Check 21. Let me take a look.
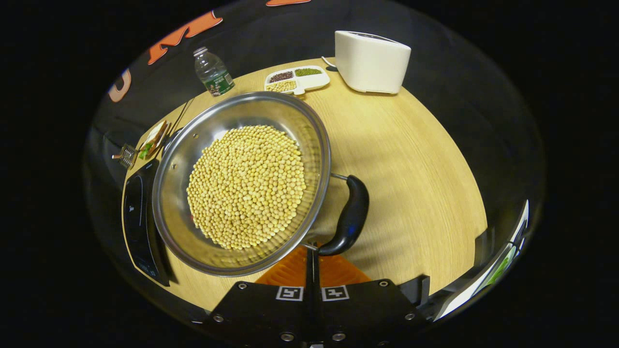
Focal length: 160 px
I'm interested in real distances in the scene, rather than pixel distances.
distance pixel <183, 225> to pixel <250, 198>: 4.8 inches
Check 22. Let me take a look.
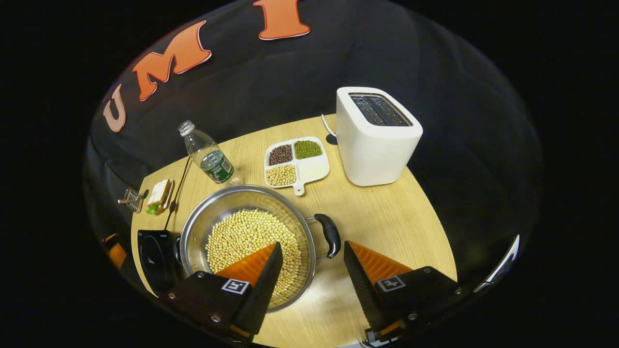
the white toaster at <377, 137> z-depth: 8.0 inches
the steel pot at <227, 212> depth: 11.8 inches
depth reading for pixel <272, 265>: 4.1 inches
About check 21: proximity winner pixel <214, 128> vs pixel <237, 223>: pixel <237, 223>
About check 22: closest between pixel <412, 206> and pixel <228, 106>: pixel <412, 206>
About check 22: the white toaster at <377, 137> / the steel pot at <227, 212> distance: 13.1 inches
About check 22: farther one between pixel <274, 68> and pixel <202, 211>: pixel <274, 68>
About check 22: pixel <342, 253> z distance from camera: 9.3 inches
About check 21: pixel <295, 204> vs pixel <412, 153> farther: pixel <412, 153>
